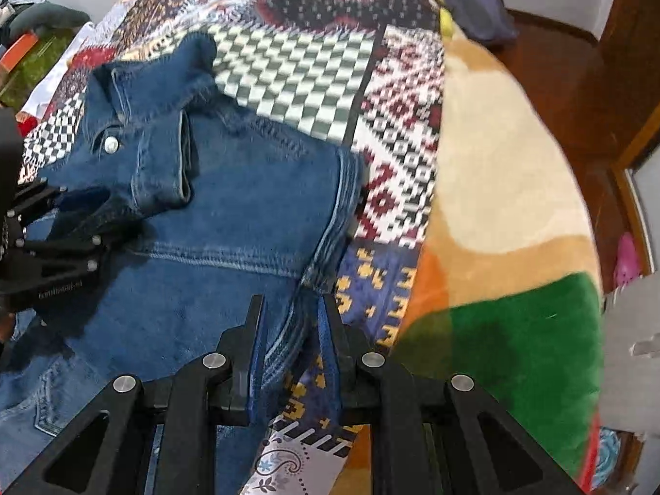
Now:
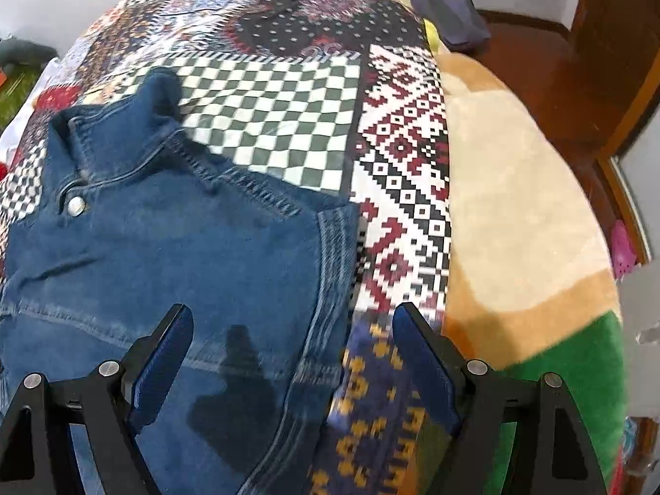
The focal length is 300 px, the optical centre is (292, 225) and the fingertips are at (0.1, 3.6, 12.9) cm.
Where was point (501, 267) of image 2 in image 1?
[479, 214]
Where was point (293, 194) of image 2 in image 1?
[304, 139]
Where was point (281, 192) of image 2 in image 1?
[294, 136]
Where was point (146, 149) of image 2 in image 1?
[180, 97]
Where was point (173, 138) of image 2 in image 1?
[205, 89]
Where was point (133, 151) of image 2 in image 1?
[168, 99]
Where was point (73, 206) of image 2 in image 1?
[108, 144]
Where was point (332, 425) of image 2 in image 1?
[318, 333]
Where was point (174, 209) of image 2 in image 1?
[201, 148]
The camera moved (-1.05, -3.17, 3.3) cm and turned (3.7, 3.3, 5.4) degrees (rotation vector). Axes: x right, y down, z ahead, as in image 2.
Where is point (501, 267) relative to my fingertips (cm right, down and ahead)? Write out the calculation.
Same point in image 1: (479, 214)
Lens distortion: too large to triangulate
Estimated depth ≈ 14.2 cm
Right of the camera ≈ 12.2 cm
Down from the camera ≈ 2.4 cm
Offset = (right, down, depth) - fingertips = (12.2, 2.4, 14.2) - (0.1, 3.6, 12.9) = (12.1, -1.2, 1.3) cm
Between the fingers? no
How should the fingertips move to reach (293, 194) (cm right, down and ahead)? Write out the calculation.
Same point in image 1: (304, 139)
Lens distortion: too large to triangulate
Estimated depth ≈ 19.4 cm
Right of the camera = (x - centre x) · depth / focal length = (293 - 292) · 19.4 / 300 = 0.1 cm
Down from the camera = (y - centre y) · depth / focal length = (194 - 225) · 19.4 / 300 = -2.0 cm
Offset = (right, down, depth) - fingertips = (0.1, -2.0, 19.4) - (0.1, 3.6, 12.9) = (0.0, -5.6, 6.5) cm
Between the fingers? no
